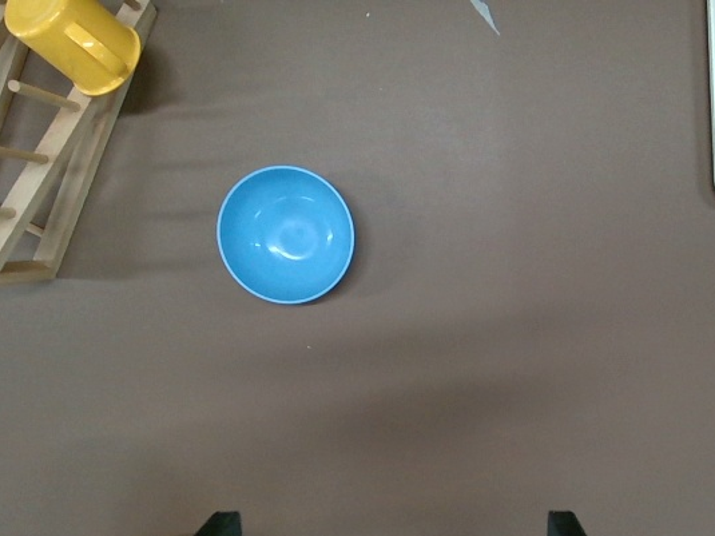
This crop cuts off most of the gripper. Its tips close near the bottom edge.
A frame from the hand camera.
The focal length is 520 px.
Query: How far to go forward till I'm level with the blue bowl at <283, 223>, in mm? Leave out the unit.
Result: 395
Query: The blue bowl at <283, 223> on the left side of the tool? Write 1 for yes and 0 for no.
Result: 1
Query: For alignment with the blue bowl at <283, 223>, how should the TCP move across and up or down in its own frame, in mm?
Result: 144 to the left and 137 up
